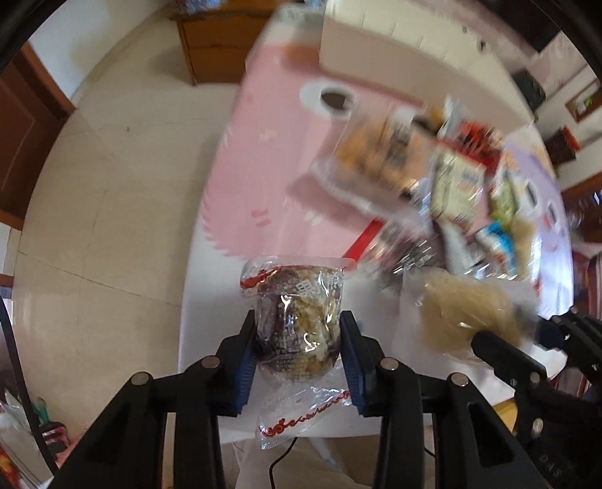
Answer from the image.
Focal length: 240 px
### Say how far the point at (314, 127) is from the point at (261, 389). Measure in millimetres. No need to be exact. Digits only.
227

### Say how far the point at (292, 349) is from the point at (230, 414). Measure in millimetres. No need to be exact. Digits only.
34

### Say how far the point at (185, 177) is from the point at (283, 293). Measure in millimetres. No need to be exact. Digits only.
946

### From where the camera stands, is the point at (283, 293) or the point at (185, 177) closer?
point at (283, 293)

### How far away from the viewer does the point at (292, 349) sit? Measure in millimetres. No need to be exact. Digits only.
85

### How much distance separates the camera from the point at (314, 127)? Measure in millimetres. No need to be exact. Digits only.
209

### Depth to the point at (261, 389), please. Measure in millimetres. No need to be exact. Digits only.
150

